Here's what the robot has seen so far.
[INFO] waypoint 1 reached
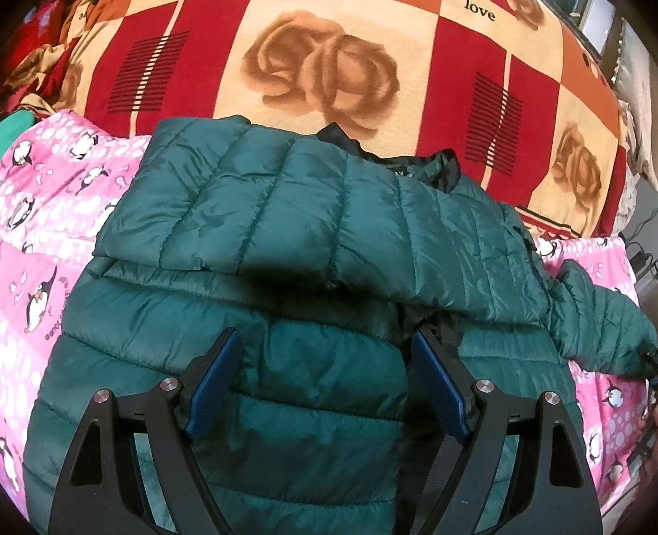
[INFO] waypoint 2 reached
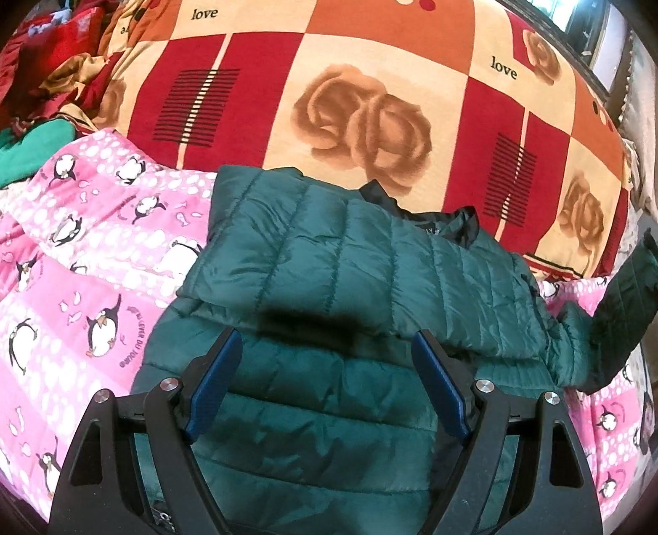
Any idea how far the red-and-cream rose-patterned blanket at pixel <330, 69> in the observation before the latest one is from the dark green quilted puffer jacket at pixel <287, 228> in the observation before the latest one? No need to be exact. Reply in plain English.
The distance separating the red-and-cream rose-patterned blanket at pixel <330, 69> in the observation before the latest one and the dark green quilted puffer jacket at pixel <287, 228> in the observation before the latest one is roughly 10 in.
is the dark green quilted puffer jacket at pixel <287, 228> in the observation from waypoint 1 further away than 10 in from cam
no
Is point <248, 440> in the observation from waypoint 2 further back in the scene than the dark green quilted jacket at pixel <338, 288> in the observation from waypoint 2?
no
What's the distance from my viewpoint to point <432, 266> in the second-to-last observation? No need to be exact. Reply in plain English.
Measured from the camera, point <432, 266> in the second-to-last observation is 6 in away.
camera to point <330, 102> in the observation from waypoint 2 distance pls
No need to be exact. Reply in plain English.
Looking through the camera, point <330, 102> in the observation from waypoint 2 is about 12 in away.
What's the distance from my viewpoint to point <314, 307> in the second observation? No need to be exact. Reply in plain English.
The z-distance from the camera to point <314, 307> in the second observation is 7 in.
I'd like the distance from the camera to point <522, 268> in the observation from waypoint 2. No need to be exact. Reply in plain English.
In camera coordinates, point <522, 268> in the observation from waypoint 2 has a depth of 13 in.
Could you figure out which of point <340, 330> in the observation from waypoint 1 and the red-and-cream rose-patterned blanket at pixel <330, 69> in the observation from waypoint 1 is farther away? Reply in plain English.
In terms of distance to the camera, between point <340, 330> in the observation from waypoint 1 and the red-and-cream rose-patterned blanket at pixel <330, 69> in the observation from waypoint 1 the larger belongs to the red-and-cream rose-patterned blanket at pixel <330, 69> in the observation from waypoint 1.
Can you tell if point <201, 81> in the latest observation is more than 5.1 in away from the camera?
yes
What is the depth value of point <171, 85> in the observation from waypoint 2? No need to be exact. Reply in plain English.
From where the picture was taken, point <171, 85> in the observation from waypoint 2 is about 11 in away.
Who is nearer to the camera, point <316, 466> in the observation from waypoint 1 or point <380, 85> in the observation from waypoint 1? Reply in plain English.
Weighing point <316, 466> in the observation from waypoint 1 against point <380, 85> in the observation from waypoint 1 for camera distance, the nearer is point <316, 466> in the observation from waypoint 1.
